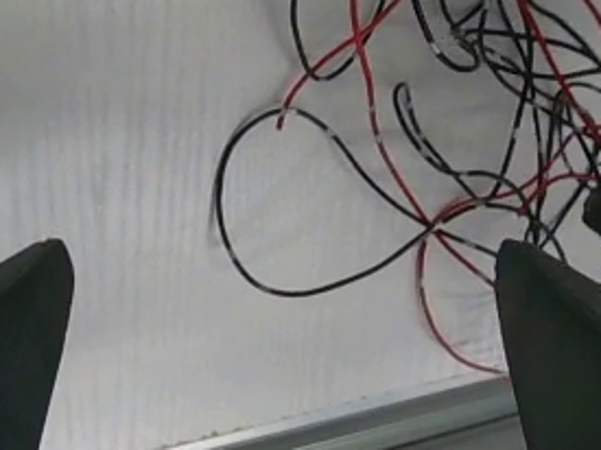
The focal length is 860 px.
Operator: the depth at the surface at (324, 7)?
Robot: 21.8 cm
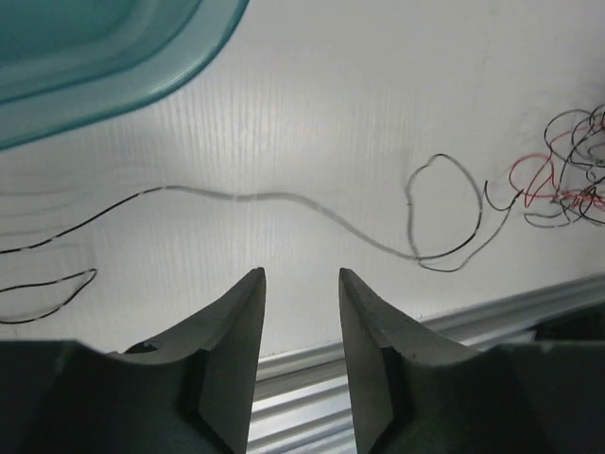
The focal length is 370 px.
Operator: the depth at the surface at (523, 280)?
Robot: 40.7 cm
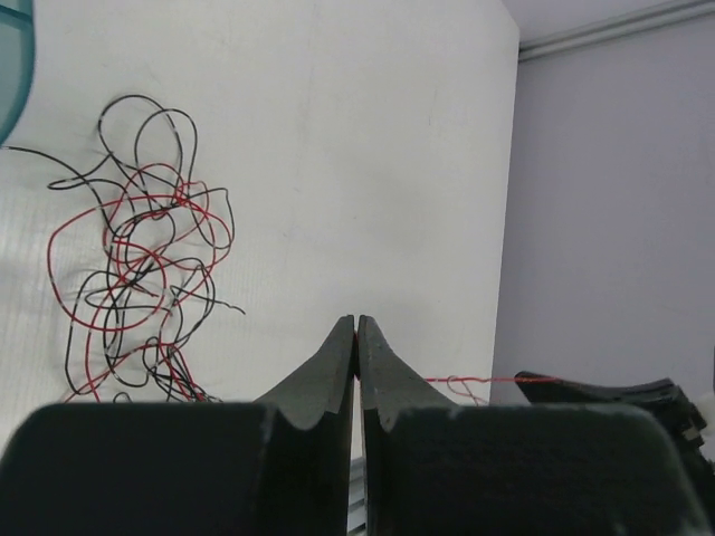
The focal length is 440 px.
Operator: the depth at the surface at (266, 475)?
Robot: 3.4 cm
